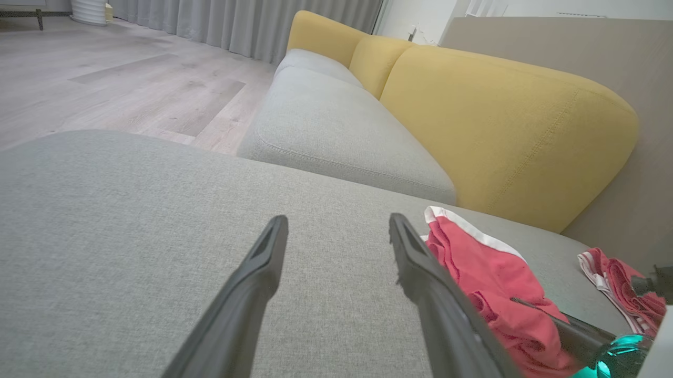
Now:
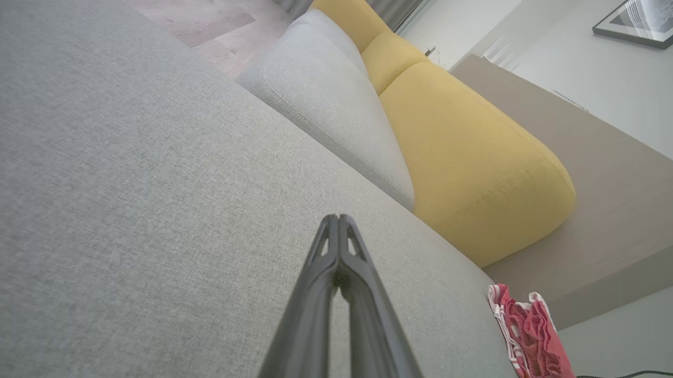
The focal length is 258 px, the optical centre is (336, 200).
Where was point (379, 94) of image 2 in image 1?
[379, 98]
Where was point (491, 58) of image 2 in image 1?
[476, 12]
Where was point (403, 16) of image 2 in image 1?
[373, 15]
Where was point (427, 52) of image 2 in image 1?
[409, 37]
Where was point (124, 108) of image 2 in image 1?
[124, 238]
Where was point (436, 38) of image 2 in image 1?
[414, 20]
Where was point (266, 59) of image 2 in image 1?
[257, 118]
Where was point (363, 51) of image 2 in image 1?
[349, 65]
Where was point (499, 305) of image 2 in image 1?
[600, 274]
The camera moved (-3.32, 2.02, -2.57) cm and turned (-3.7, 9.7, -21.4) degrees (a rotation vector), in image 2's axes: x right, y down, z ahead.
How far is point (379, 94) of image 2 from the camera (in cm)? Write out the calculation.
In image 1: (379, 98)
Lens distortion: small
With the camera's turn undone = (379, 98) rotated by (3.7, -9.7, 21.4) degrees = (374, 96)
Shift in x = 374 − 379 = -5 px, too small to triangulate
Depth ≈ 161.6 cm
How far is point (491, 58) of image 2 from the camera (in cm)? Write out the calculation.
In image 1: (476, 12)
Lens distortion: too large to triangulate
Depth ≈ 161.5 cm
